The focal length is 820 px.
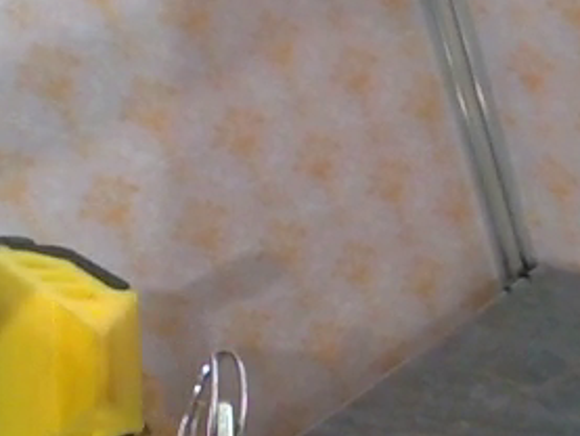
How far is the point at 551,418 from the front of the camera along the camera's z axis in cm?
69.8

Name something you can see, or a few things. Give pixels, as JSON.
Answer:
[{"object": "thin wire ring", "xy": [210, 395]}]

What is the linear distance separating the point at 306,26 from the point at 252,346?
1.060ft

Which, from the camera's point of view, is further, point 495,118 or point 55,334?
point 495,118

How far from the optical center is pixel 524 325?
83.7cm

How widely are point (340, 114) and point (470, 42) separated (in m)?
0.161

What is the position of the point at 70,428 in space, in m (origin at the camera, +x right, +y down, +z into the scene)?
(-0.046, 0.044, 0.165)

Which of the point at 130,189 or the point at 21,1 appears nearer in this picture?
the point at 21,1

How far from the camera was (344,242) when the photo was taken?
871 millimetres

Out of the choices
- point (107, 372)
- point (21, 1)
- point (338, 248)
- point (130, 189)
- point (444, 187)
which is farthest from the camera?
point (444, 187)

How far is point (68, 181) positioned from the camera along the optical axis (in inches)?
28.10

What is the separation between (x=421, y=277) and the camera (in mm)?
931

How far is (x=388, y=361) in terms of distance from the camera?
0.926 meters

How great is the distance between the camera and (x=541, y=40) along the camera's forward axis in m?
0.811

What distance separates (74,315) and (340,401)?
76.2cm

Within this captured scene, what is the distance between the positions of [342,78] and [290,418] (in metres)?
0.359

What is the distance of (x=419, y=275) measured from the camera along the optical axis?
3.048 ft

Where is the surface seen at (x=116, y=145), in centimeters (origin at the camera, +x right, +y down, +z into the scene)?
(-15.7, -6.4, 73.2)
